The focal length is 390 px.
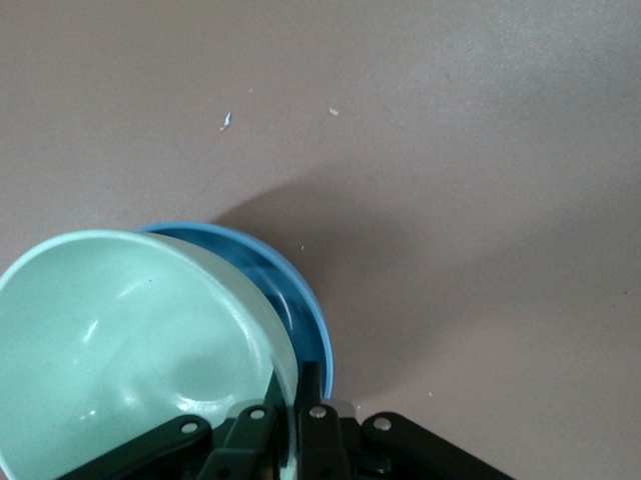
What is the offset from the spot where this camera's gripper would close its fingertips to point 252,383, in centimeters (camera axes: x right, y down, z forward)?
(-2.3, 0.9, 2.3)

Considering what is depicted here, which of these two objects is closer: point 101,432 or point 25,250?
point 101,432

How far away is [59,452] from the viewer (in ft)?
0.523

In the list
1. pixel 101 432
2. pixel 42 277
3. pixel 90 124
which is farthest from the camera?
pixel 90 124

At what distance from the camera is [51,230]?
23.0cm

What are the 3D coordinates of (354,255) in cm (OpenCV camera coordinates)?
(1.7, 0.8, 21.3)

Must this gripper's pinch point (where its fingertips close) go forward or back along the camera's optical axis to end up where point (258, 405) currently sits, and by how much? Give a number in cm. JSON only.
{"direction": "back", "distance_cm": 4.2}

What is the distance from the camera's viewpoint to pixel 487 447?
225 millimetres

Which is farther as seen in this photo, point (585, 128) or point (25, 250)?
point (25, 250)

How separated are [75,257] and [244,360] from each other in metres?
0.086

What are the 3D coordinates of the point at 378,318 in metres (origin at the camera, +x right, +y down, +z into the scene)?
(0.031, 0.043, 0.218)

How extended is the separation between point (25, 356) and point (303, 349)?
12.1cm

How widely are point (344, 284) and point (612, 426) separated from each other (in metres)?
0.169

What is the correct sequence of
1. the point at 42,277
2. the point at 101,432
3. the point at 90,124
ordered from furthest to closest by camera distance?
1. the point at 90,124
2. the point at 101,432
3. the point at 42,277

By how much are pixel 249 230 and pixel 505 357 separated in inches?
6.24

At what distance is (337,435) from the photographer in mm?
103

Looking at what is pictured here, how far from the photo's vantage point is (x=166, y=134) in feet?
0.694

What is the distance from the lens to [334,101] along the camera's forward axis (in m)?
0.199

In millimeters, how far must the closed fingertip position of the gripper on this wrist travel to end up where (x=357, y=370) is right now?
70

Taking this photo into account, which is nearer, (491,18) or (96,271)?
(96,271)

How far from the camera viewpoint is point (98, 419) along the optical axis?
0.573ft

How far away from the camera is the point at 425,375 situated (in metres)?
0.221

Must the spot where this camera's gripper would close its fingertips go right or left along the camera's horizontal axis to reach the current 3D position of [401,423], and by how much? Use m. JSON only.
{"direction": "right", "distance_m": 0.033}

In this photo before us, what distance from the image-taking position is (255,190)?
21.2 cm

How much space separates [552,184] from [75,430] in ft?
0.824

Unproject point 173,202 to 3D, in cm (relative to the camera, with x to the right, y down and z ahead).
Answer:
(-8.4, -2.2, 21.8)

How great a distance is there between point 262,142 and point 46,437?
16.4 centimetres
